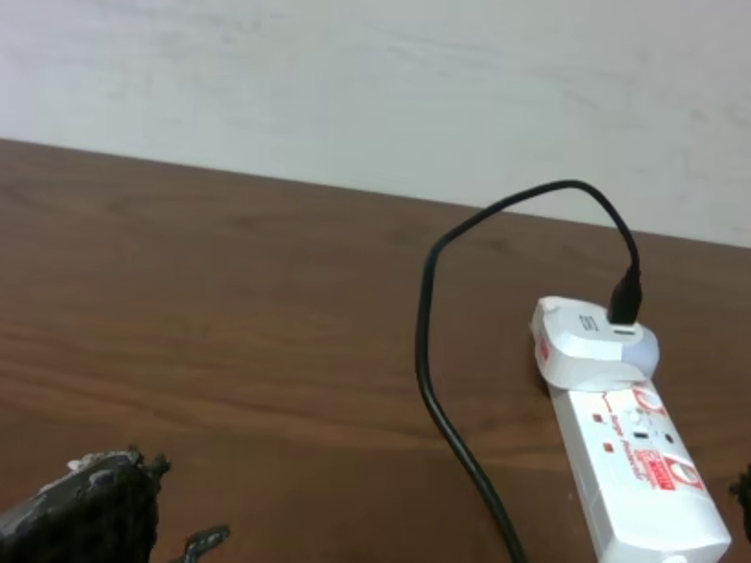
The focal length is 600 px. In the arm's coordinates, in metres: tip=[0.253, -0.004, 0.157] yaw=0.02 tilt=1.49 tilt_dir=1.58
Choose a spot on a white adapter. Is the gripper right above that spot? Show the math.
White adapter: pixel (598, 355)
Going straight down, the gripper lands: below the picture
Offset right in the picture: about 0.103 m
Offset up in the picture: about 0.212 m
Picture right, in the arm's axes = (cos(yaw), sin(yaw)) = (cos(0.02), sin(0.02)) = (1.000, 0.020)
Picture up, in the arm's axes = (-sin(yaw), cos(yaw)) = (-0.020, 1.000)
Move = offset right * picture right + offset up * picture up = 0.103 * (1.000, 0.020) + 0.212 * (-0.020, 1.000) = (0.099, 0.214) m
Target = tip + move = (0.253, -0.004) + (0.099, 0.214) = (0.352, 0.210) m
Length of the move = sqrt(0.099^2 + 0.214^2) = 0.236 m
Lined up (within 0.02 m)? 0.236 >= 0.02, so no
